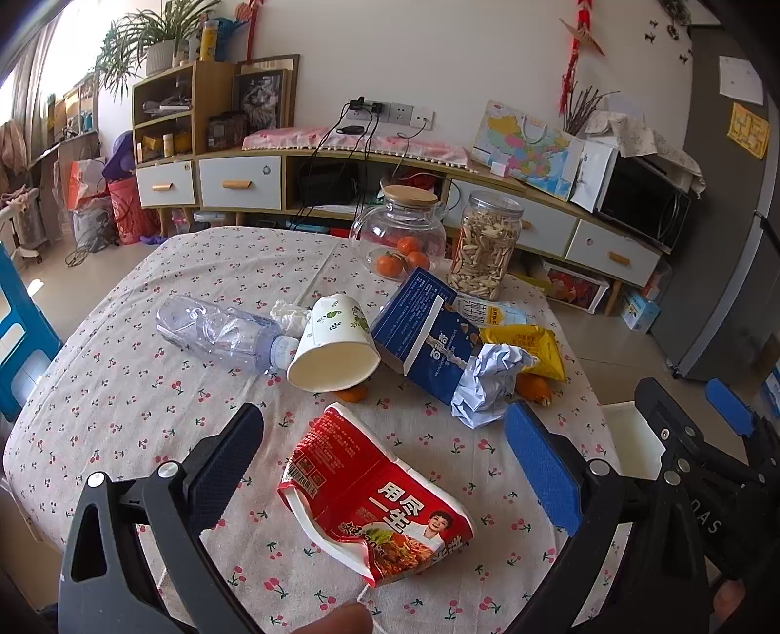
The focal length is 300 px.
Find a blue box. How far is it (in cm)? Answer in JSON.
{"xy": [420, 335], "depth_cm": 28.4}
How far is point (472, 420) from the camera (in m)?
0.25
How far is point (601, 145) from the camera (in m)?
0.69
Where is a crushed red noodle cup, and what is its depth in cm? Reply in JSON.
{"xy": [356, 498], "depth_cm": 17.6}
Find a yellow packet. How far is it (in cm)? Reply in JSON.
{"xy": [532, 337], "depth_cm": 32.7}
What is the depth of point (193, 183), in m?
0.89
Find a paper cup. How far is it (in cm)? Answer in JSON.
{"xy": [337, 355], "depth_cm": 24.0}
